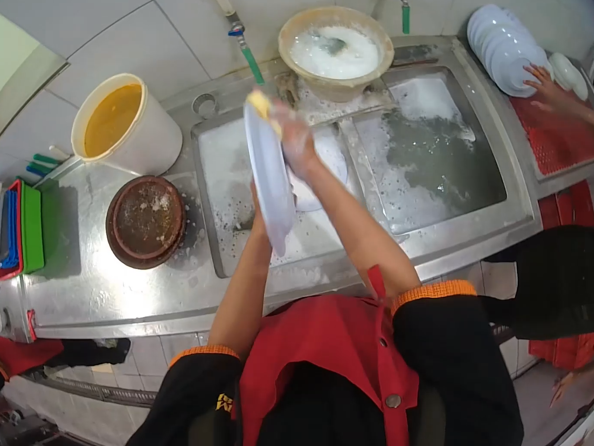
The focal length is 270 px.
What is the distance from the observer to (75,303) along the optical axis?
676 millimetres

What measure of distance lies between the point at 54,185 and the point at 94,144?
0.545 meters

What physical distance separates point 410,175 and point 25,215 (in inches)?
54.58

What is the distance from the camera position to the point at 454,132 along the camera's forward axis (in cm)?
70.0

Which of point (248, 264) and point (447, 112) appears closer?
point (248, 264)

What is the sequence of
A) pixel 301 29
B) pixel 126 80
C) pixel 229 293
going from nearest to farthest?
pixel 229 293
pixel 126 80
pixel 301 29

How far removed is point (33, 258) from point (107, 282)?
41.5 cm

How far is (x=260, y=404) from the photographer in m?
0.217

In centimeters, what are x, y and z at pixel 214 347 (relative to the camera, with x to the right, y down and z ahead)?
(-12.5, 19.6, 37.1)

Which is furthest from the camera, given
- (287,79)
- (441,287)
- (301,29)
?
(287,79)

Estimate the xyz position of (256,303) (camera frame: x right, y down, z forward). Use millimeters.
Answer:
(-68, 138, 437)

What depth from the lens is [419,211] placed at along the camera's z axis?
70.5cm

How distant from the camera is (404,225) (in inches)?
27.33

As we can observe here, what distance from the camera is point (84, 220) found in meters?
0.708

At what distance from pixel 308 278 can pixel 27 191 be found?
1137mm

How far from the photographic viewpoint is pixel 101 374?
1.456 meters

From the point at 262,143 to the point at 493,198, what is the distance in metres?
0.740

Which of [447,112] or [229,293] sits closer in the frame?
[229,293]

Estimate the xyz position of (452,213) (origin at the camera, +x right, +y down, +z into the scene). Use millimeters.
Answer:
(463, -30, 690)

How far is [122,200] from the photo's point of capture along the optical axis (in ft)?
1.947

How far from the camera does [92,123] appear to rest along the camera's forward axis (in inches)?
19.83

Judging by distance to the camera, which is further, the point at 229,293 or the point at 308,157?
the point at 229,293

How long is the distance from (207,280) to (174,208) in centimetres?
20.2
